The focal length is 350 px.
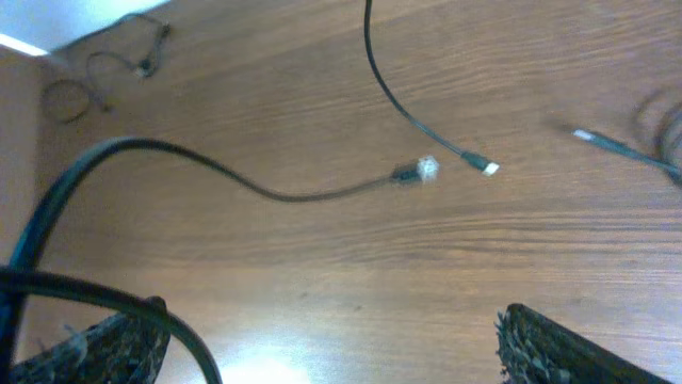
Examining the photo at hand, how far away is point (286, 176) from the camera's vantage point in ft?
1.42

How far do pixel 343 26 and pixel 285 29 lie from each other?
0.280ft

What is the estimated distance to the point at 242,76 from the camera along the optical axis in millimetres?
477

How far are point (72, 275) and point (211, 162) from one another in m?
0.34

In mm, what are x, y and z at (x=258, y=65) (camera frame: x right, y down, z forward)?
(-108, -171, 468)

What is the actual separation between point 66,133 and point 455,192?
689 mm

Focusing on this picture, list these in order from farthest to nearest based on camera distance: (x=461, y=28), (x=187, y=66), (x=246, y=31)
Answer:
1. (x=187, y=66)
2. (x=246, y=31)
3. (x=461, y=28)

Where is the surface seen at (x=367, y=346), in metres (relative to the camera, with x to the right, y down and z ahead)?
(0.031, 0.165, 0.370)

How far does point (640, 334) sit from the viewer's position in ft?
0.92

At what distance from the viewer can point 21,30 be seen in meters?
0.61

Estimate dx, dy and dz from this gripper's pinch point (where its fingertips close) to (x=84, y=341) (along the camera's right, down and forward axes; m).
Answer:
(-0.049, -0.006, -0.029)

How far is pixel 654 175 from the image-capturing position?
28.6 centimetres

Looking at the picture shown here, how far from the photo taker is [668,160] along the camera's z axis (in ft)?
0.93

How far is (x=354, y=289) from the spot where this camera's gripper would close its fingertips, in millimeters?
296

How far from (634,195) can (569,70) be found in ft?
0.41

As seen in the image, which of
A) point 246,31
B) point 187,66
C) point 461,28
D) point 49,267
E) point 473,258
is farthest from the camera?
point 49,267

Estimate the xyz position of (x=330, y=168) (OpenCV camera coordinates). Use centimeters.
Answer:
(-0.8, -2.8, 40.8)

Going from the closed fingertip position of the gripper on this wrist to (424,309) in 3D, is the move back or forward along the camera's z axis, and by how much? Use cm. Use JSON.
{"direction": "forward", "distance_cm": 25.5}

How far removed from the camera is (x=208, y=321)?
45.8 cm

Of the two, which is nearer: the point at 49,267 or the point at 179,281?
the point at 179,281

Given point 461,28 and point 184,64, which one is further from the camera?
point 184,64

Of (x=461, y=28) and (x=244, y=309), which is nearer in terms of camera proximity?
(x=461, y=28)

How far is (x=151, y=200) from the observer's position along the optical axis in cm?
52.4

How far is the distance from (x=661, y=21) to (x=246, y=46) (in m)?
0.45

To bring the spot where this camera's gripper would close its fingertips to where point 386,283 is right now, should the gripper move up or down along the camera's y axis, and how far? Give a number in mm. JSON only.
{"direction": "down", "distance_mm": 62}

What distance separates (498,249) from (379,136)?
168mm

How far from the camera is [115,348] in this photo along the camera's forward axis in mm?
72
